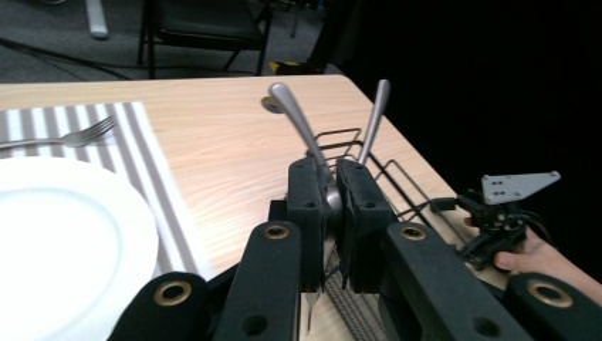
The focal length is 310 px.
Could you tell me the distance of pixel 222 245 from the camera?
0.354 m

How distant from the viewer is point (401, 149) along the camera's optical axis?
1.987ft

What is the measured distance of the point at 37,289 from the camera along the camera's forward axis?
26.5cm

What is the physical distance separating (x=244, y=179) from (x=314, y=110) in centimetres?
23.7

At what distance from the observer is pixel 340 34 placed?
5.397 ft

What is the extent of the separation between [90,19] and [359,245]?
1.976 metres

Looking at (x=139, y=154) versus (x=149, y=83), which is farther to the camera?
(x=149, y=83)

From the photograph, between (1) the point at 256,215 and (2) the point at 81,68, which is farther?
(2) the point at 81,68

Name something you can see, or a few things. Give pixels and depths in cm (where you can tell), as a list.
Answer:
- plate (64, 240): 29.6 cm
- knife (331, 196)

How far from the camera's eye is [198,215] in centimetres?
36.7

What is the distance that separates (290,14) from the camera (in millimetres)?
2474

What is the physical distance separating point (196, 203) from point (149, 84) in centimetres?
23.8

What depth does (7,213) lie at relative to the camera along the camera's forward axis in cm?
28.9

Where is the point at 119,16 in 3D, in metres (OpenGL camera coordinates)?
(-1.017, 0.866, -1.715)

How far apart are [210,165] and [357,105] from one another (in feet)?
1.202

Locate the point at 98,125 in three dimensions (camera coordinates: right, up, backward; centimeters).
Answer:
(-25.5, 5.7, -38.5)

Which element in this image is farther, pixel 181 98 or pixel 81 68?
pixel 81 68

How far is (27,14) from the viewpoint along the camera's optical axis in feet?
4.805
